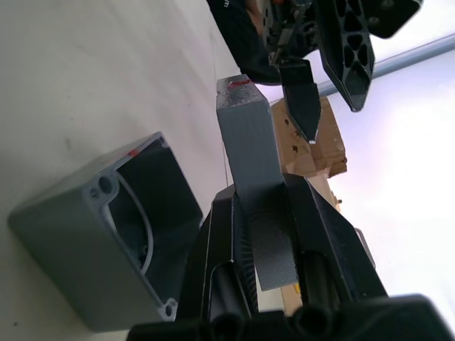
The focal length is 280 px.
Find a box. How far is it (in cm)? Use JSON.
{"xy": [106, 234], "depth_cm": 10.1}
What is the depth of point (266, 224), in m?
0.090
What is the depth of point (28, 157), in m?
0.120
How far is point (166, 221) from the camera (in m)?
0.183
